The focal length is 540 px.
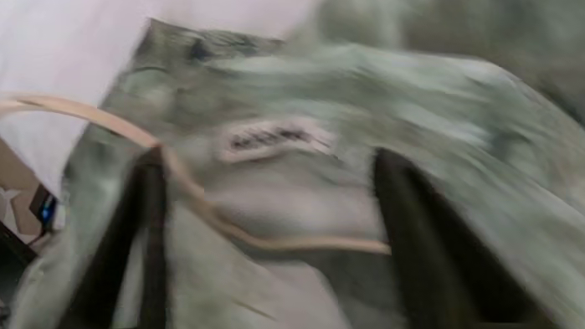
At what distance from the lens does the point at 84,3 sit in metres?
0.38

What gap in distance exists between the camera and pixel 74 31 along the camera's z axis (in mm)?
383

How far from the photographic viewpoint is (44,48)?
399mm

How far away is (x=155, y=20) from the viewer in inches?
12.57

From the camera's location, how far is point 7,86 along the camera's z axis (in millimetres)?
421

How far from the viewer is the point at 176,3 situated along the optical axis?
0.34m

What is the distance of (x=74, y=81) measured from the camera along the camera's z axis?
1.272 feet
